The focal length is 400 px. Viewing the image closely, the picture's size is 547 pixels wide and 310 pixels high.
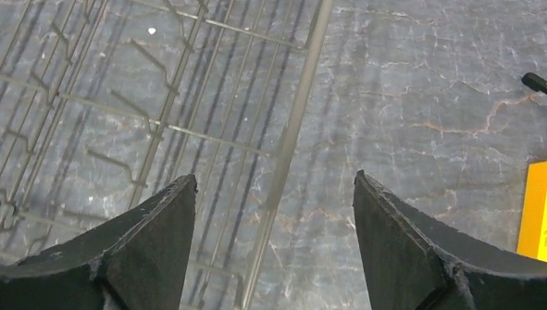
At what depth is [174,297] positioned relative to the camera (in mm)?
120

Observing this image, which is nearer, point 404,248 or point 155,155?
point 404,248

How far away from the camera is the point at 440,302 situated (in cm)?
7.1

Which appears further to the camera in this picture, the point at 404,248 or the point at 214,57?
the point at 214,57

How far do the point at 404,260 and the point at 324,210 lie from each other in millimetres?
301

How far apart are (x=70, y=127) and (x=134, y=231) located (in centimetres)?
34.7

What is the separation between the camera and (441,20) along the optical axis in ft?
1.40

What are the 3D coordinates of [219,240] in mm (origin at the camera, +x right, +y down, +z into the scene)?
(-50, 79, 375)

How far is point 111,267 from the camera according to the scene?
7.4 centimetres

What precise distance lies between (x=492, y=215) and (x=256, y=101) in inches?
10.28

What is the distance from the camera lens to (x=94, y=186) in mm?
384

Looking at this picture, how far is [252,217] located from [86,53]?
0.24m

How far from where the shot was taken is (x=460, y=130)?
0.41 m

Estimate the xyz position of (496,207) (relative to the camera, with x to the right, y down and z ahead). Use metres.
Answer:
(0.223, 0.052, 0.396)

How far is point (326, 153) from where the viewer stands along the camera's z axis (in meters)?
0.40

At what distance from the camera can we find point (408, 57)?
0.42 metres

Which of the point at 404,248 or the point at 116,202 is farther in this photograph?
the point at 116,202

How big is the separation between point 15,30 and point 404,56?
1.326 ft

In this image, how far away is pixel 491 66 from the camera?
16.58 inches

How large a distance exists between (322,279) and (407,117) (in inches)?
7.22

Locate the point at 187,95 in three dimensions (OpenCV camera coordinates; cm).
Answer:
(-8.6, -6.0, 40.2)
